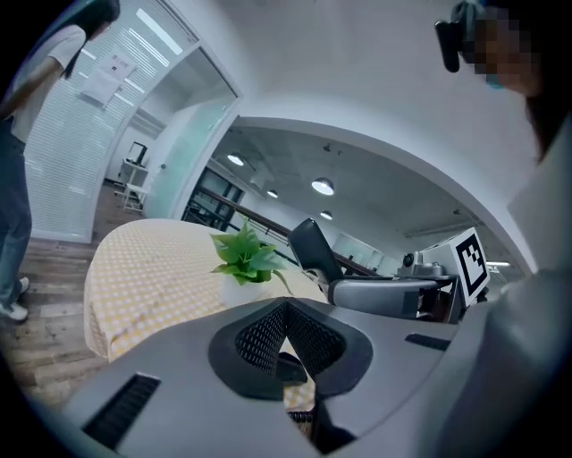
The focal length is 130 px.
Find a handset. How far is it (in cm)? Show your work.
Location: (313, 251)
Edges: (299, 262), (329, 246)
Size in the image = √((329 − 299)² + (262 − 246)²) = 34 px
Actual size ≈ 3.1 cm
Distance from the camera = focal length × actual size / size in the image = 130 × 3.1 / 34 = 11.9 cm
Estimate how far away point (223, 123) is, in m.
1.44
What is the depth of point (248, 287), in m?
0.29
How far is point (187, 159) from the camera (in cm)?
140.2
